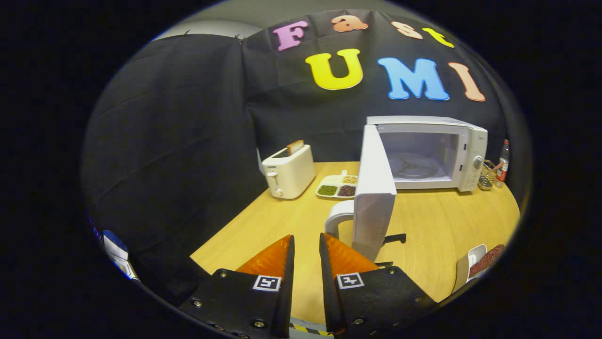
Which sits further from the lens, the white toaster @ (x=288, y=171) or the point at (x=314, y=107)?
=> the point at (x=314, y=107)
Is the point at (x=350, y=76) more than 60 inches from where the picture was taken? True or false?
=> false
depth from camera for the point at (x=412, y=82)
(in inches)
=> 18.9 inches
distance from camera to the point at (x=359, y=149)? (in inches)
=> 31.0 inches
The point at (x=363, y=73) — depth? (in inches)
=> 23.0 inches
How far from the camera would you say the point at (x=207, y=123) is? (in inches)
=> 24.8 inches
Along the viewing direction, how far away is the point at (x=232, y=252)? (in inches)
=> 12.8 inches
